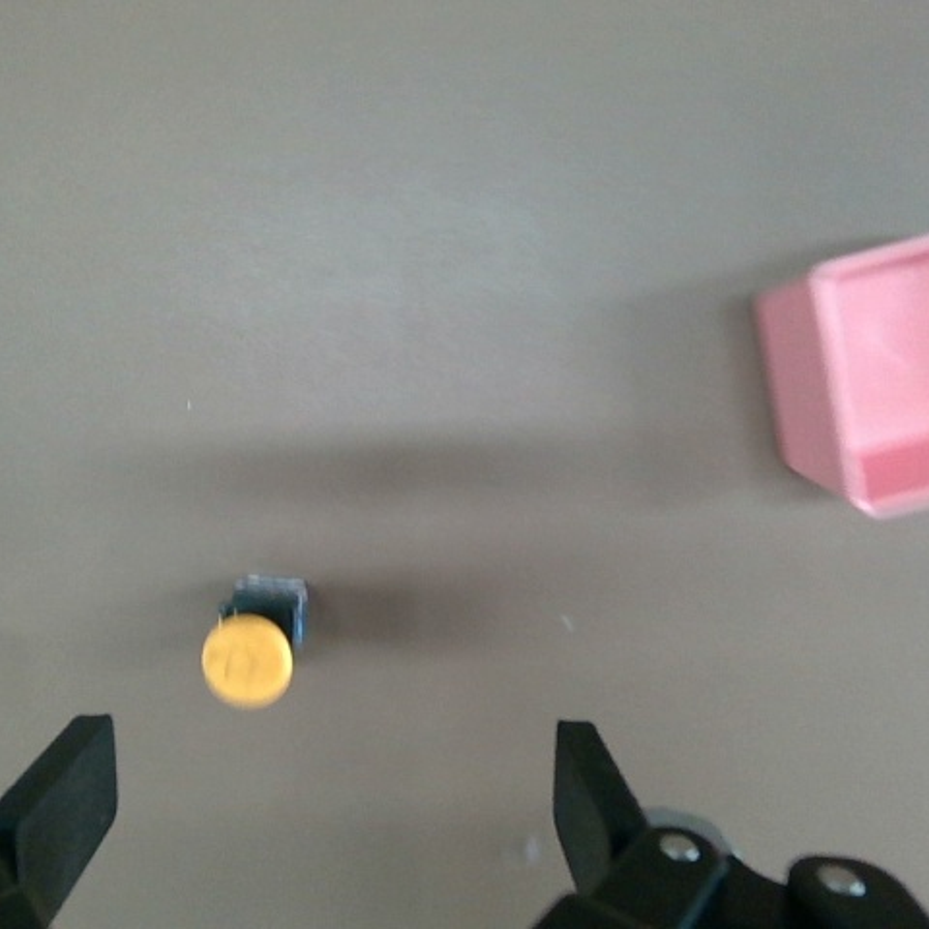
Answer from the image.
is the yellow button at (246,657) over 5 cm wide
no
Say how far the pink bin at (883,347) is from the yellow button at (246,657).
35 cm
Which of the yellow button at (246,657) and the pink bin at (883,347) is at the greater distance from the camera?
the pink bin
